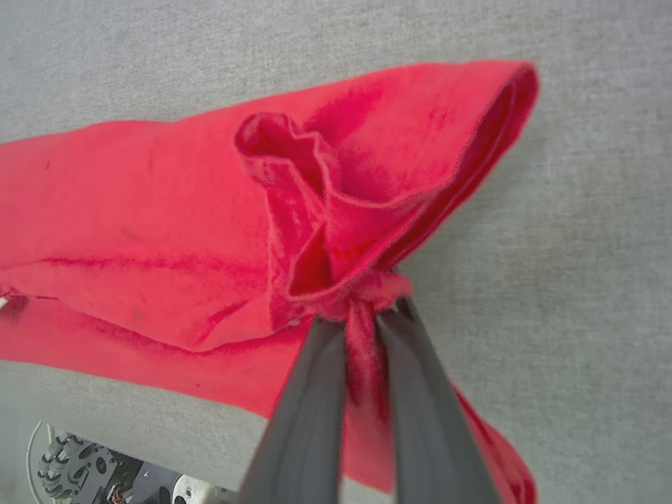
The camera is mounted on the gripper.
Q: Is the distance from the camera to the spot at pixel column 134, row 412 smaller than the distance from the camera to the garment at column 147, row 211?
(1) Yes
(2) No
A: (2)
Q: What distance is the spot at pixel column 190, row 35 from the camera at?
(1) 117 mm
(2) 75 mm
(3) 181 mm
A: (3)
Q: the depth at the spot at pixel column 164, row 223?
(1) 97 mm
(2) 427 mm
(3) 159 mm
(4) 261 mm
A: (3)
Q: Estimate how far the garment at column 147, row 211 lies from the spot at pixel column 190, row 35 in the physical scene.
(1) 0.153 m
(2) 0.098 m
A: (2)
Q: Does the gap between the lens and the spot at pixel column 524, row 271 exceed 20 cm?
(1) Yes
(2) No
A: (2)
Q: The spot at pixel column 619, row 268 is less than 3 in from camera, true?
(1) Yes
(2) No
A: (2)
